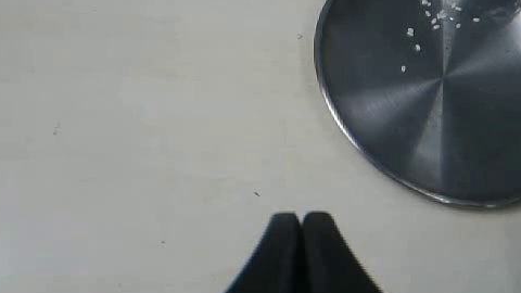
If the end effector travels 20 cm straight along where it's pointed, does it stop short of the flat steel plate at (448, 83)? yes
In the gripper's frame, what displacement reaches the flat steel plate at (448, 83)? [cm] right by 10.9 / down by 4.4 / forward by 26.7
